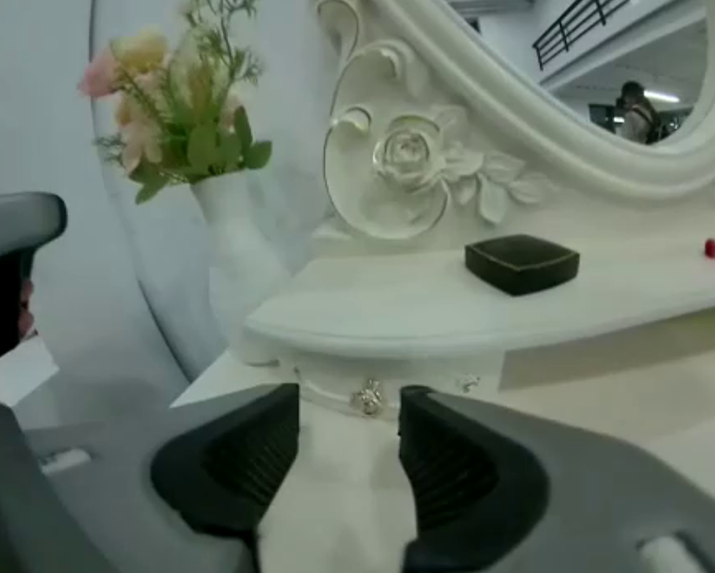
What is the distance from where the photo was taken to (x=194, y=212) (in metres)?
0.348

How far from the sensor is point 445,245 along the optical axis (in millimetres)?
234

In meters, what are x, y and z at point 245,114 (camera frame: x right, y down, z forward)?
(-0.098, -0.147, 0.174)

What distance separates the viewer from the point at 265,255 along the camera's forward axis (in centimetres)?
23.8

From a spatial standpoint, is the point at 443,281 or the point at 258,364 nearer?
the point at 443,281

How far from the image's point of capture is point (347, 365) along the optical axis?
0.173 m

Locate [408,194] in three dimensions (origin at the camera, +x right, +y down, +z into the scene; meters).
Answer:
(0.046, -0.082, 0.210)

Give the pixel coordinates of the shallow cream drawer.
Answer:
[435,378]

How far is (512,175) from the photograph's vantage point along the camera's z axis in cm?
18.9

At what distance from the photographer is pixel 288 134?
9.99 inches

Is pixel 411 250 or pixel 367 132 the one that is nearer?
pixel 367 132

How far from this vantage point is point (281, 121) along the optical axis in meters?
0.247

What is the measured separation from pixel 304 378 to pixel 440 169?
0.204 meters

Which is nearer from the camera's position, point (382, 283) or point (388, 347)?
point (388, 347)

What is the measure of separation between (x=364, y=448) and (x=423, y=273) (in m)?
0.142

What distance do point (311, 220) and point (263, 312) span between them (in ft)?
0.506

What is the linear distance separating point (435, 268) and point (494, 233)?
2.91 inches

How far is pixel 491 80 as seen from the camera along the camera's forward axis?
147 mm
